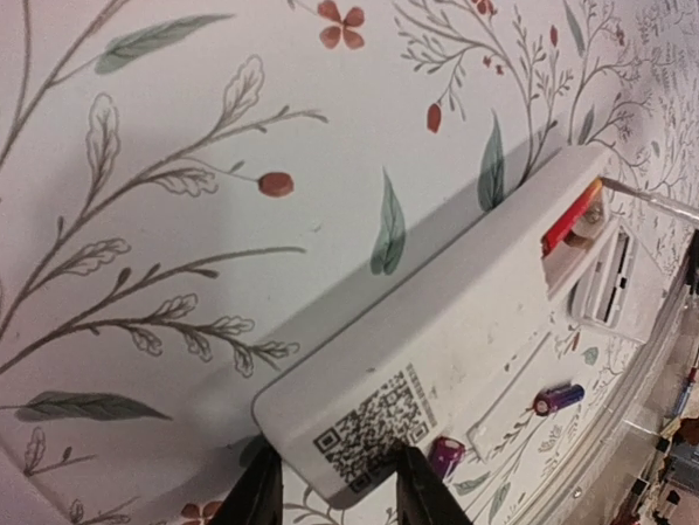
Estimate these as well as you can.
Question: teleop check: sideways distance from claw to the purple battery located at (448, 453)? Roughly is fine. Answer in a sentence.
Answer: Taken left-right from the claw, the purple battery located at (448, 453) is located 4 cm right.

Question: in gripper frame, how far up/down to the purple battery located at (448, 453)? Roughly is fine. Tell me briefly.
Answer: Go 3 cm down.

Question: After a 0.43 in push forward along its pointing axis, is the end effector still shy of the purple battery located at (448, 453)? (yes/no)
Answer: Yes.

